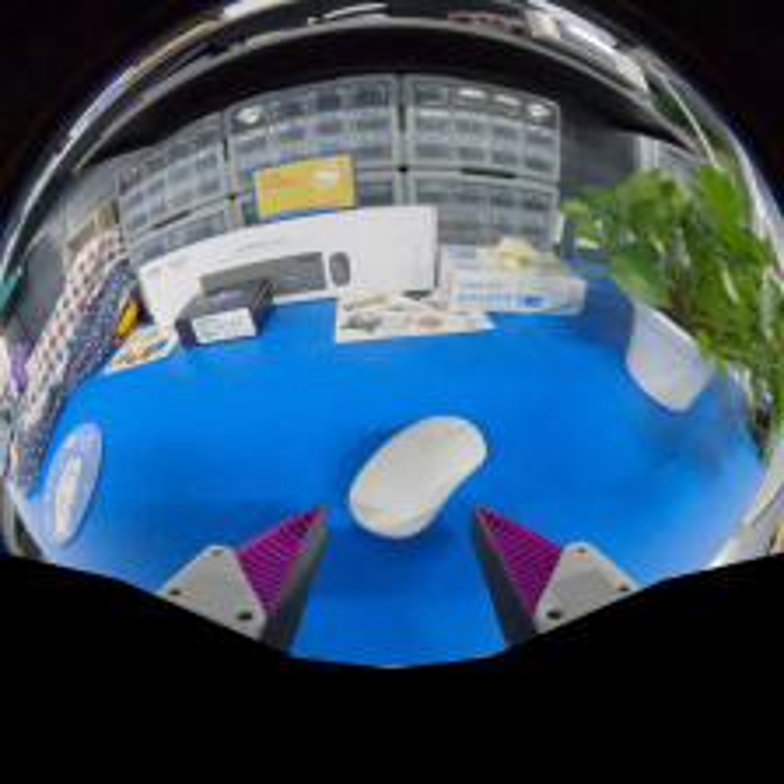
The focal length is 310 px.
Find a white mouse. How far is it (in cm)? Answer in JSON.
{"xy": [404, 484], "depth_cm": 19.7}
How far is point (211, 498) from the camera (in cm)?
21.9
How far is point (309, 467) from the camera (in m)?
0.24
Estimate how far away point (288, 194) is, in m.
0.34
